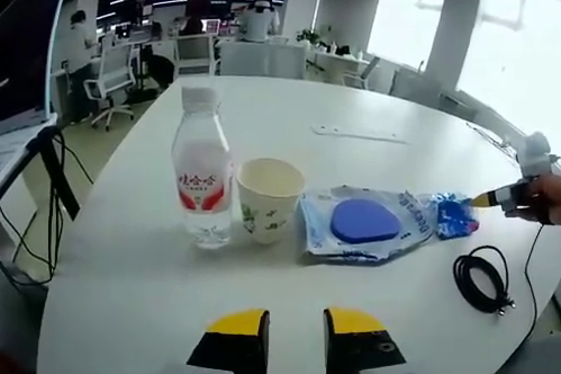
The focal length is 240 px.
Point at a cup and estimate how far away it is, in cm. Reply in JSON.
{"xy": [271, 198], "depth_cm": 22.3}
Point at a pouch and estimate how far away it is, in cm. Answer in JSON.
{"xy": [362, 223], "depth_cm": 31.6}
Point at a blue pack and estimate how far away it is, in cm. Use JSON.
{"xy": [451, 212], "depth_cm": 36.3}
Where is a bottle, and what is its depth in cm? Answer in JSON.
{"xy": [200, 169], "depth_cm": 18.5}
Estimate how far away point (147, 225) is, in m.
0.263
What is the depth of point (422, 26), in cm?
248.1
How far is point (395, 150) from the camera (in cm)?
55.9
